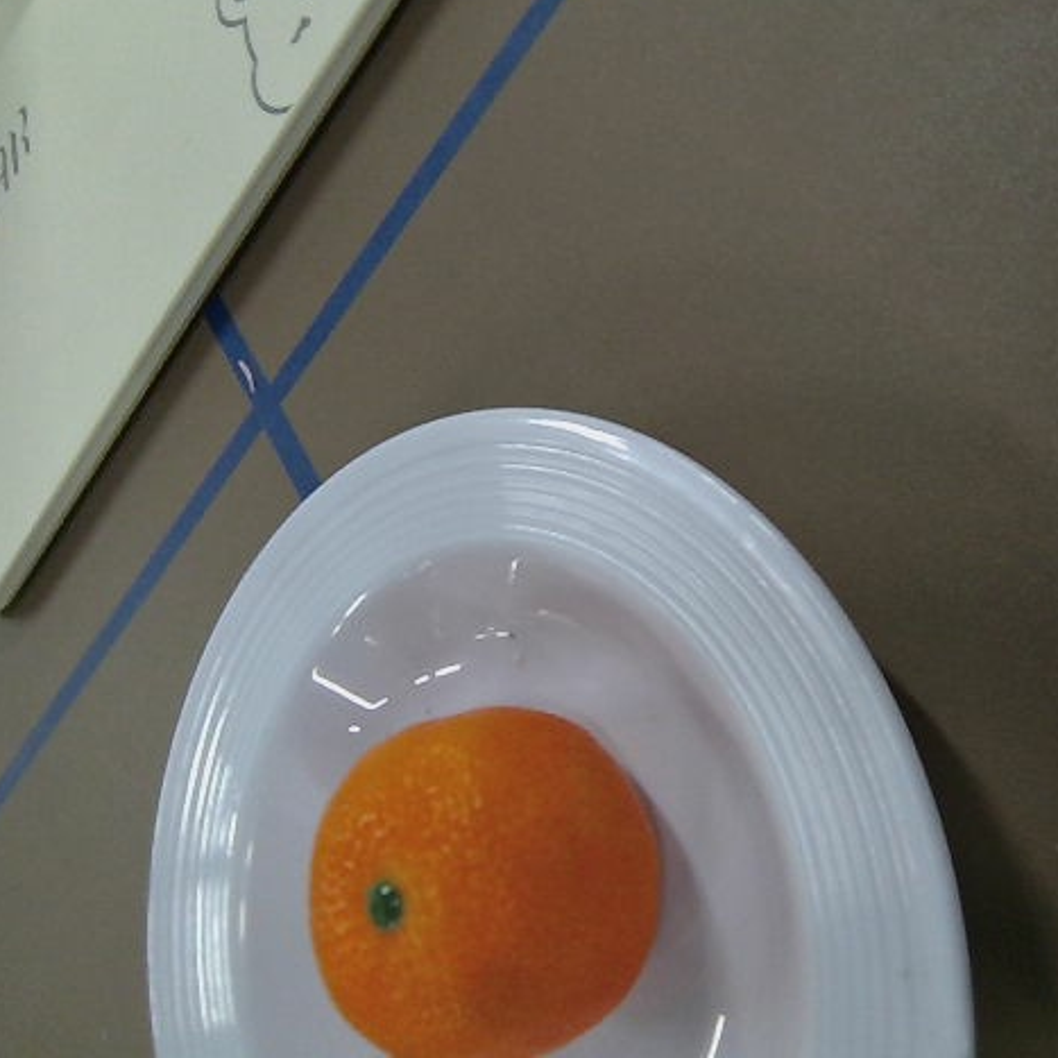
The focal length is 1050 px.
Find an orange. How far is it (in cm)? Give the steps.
Position in the image: (485, 859)
Endpoints: (311, 882), (660, 882)
Size in the image = 660 - 311 = 349 px
Actual size ~ 6.8 cm
Distance = focal length * actual size / size in the image = 1050 * 6.8 / 349 = 20.5 cm
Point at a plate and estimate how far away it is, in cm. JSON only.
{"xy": [531, 558], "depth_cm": 22.9}
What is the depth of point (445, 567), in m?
0.244
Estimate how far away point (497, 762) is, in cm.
20.1
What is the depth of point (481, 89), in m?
0.303
